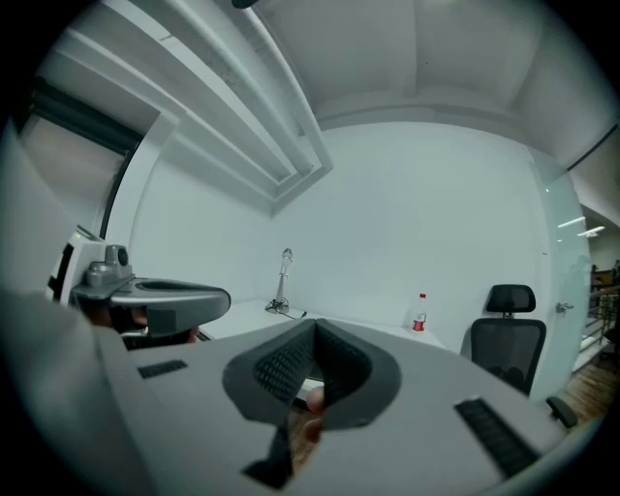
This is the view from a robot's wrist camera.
Q1. So how far away from us is point [294, 272] in this picture?
[1] 159.7cm [2] 107.7cm
A1. [2] 107.7cm

Q2. i need the depth for point [309, 139]
[1] 151.9cm [2] 83.6cm
A2. [2] 83.6cm

Q3. Looking at this photo, what's the depth of point [233, 320]?
[1] 64.6cm [2] 30.4cm [3] 6.7cm [4] 14.3cm
A3. [1] 64.6cm

Q4. depth check: point [261, 253] beyond point [381, 194]?
[1] Yes [2] No
A4. [1] Yes

Q5. Give me the range from the camera to point [366, 124].
[1] 73.1cm [2] 107.3cm
A5. [2] 107.3cm

Q6. What is the distance between the camera and point [256, 148]?
[1] 95.5cm [2] 393.5cm [3] 193.9cm
A6. [1] 95.5cm

